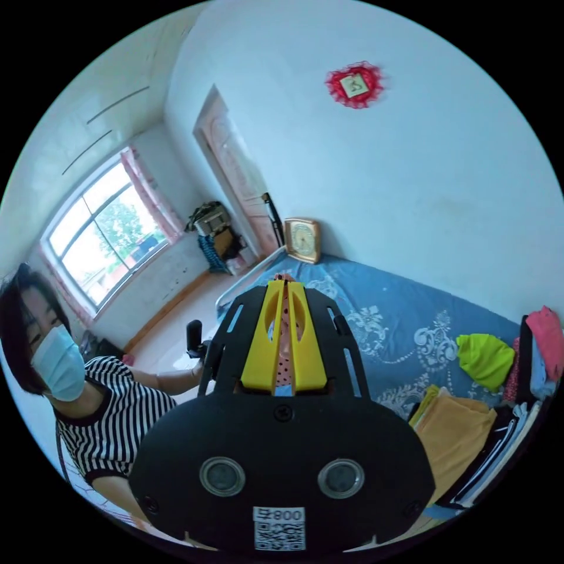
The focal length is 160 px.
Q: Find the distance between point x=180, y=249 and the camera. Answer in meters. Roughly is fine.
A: 2.6
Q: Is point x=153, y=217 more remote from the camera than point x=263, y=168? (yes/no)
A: yes
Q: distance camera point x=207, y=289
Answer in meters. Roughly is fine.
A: 2.8
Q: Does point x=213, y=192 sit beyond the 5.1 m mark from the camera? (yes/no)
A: no
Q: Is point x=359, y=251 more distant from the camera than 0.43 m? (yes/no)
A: yes
